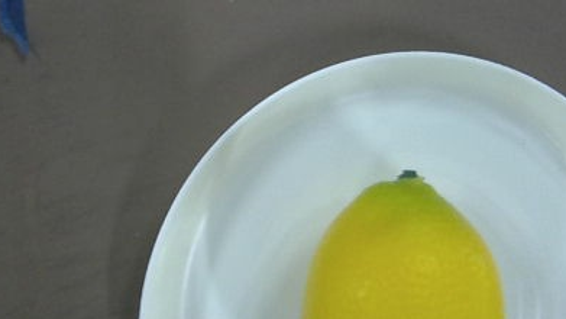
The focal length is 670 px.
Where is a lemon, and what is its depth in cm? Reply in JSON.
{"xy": [403, 316], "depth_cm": 18.7}
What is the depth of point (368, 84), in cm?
23.5
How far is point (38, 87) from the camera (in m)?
0.238
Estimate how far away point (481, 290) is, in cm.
19.6
